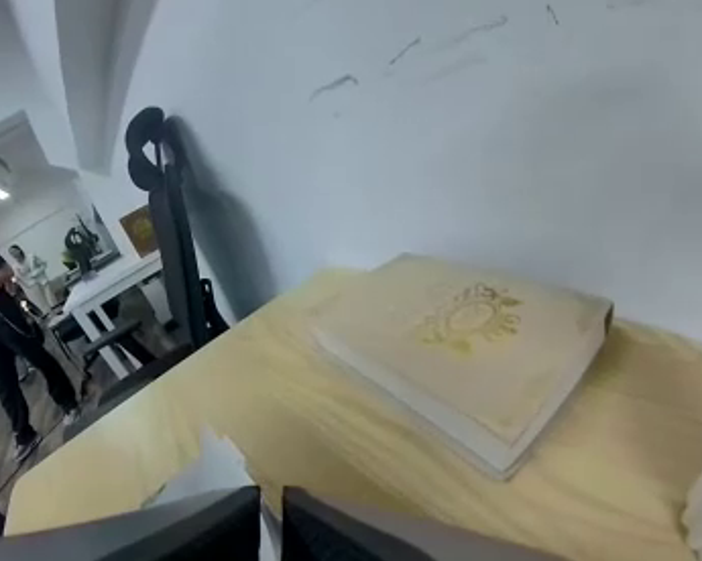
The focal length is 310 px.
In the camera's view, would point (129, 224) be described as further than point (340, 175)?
Yes

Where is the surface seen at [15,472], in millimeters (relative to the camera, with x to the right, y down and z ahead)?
(-2175, 1193, 998)

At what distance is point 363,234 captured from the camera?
0.448 meters

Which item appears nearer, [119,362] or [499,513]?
[499,513]

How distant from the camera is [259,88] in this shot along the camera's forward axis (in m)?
0.429

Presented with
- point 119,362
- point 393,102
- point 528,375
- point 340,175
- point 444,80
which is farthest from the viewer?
point 119,362

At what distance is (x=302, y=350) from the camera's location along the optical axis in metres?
0.339

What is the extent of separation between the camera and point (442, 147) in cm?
30.7

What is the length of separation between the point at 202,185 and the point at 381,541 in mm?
849

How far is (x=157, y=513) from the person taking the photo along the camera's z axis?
2.35 inches

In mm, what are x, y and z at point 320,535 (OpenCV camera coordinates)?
(-5, 71, 68)

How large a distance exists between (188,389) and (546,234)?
41.4 cm

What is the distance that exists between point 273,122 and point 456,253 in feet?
1.076

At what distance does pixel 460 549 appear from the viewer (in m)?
0.058

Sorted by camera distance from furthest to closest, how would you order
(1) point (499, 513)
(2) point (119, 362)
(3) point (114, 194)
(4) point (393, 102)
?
(3) point (114, 194) → (2) point (119, 362) → (4) point (393, 102) → (1) point (499, 513)

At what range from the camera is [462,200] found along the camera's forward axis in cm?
32.0

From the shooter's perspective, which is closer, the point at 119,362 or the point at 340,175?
the point at 340,175

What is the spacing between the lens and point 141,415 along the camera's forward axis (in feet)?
0.948

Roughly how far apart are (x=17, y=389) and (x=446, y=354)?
238.3 cm

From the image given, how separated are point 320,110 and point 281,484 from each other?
1.369ft

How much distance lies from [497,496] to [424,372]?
0.290ft

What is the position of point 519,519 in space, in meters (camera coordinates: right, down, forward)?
(0.102, 0.125, 0.135)

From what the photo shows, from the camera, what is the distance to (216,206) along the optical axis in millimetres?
745
